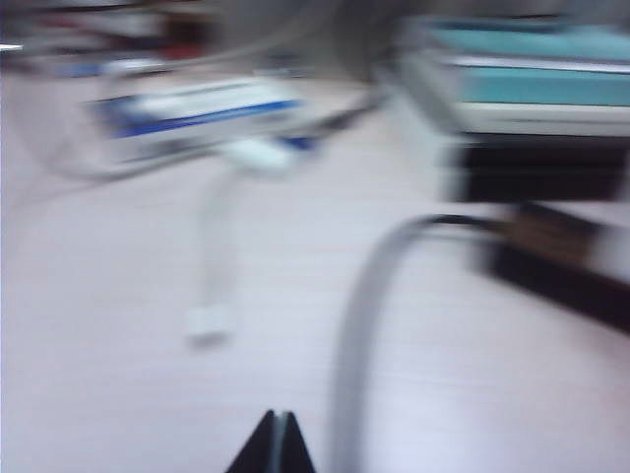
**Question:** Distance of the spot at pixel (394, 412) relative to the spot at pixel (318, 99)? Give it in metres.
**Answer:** 0.423m

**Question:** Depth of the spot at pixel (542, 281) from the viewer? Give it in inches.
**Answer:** 11.7in

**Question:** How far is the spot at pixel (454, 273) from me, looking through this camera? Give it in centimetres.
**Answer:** 31.9cm

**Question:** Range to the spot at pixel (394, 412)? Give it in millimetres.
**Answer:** 231mm

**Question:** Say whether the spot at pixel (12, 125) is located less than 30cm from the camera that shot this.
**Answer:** no

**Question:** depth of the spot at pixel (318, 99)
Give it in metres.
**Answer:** 0.560m

